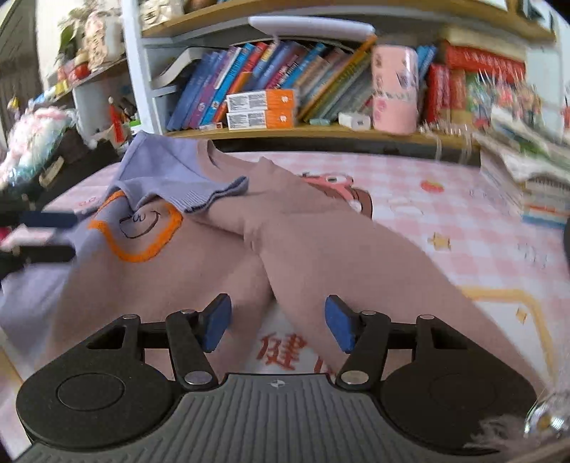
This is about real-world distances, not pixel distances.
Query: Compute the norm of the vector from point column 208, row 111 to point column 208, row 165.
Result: about 0.269 metres
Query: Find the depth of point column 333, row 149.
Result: about 0.522 metres
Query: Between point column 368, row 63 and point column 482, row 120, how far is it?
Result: about 0.261 metres
